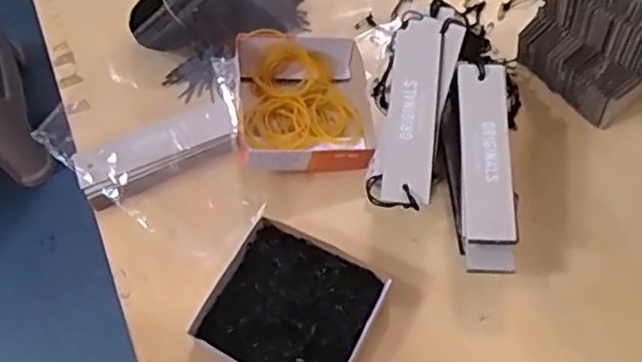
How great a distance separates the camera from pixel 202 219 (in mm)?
473

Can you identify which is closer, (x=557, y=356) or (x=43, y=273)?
(x=557, y=356)

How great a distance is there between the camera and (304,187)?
485 millimetres

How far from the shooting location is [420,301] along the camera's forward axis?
441 mm

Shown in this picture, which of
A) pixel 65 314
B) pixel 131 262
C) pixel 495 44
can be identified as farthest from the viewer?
pixel 65 314

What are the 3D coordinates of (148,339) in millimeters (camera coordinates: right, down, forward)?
(-119, 109, 433)

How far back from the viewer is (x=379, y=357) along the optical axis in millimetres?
422

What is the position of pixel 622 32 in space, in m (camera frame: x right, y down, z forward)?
(0.208, -0.102, 0.433)

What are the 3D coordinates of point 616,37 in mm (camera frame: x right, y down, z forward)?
(207, -100, 439)

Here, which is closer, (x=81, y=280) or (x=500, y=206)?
(x=500, y=206)

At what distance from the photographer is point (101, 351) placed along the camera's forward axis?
3.732 feet

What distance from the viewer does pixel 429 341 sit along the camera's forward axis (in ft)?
1.40

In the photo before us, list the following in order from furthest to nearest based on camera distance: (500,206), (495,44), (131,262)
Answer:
(495,44) → (131,262) → (500,206)

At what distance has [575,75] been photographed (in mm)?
489

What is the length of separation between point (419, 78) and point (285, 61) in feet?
0.42

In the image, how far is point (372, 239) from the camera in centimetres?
46.2

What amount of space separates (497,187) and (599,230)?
0.11m

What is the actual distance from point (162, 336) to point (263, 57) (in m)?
0.23

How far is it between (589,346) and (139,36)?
0.40m

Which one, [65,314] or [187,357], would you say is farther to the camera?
[65,314]

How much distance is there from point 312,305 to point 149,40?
0.25 metres

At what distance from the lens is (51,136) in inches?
18.49

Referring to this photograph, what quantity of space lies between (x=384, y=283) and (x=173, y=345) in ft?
0.50
